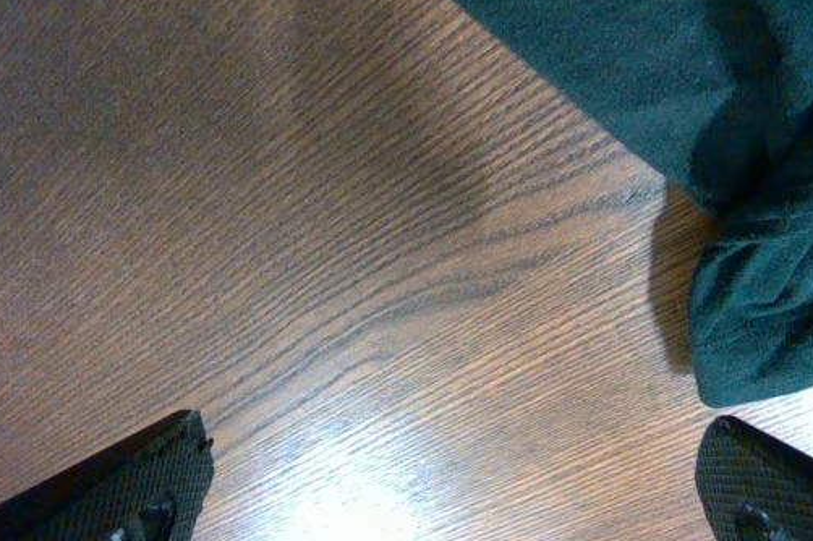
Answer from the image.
Input: left or right of the jaws: the dark garment at x=773, y=72
Output: right
Input: how far till the fingertips are even with the dark garment at x=773, y=72
Output: about 1.9 inches
Input: up/down in my cam frame to face the dark garment at x=773, y=72
Output: up
